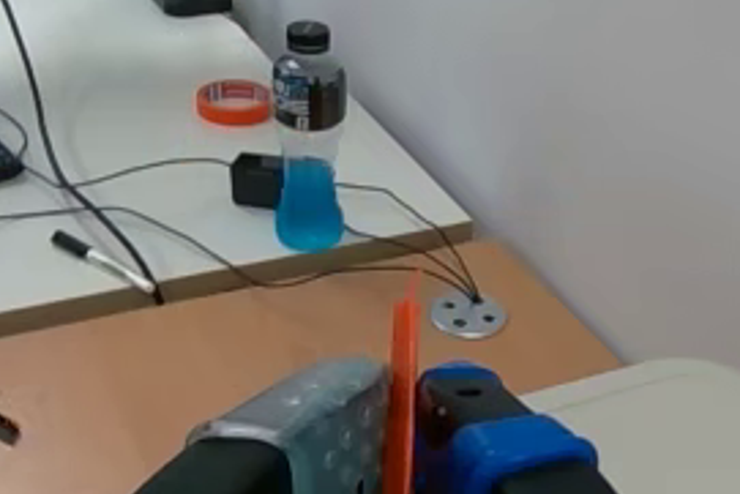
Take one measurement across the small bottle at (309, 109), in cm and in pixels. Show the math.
True size ~ 22.1 cm
Edges: (309, 23), (309, 249)
Size in pixels = 249 - 23 = 226 px
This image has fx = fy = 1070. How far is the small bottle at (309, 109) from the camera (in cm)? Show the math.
Distance = focal length * true size / size in pixels = 1070 * 22.1 / 226 = 104.6 cm
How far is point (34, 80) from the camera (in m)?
1.275
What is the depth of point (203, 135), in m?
1.222
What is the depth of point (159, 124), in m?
1.236
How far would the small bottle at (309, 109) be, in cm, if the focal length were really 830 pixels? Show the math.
Distance = focal length * true size / size in pixels = 830 * 22.1 / 226 = 81.2 cm
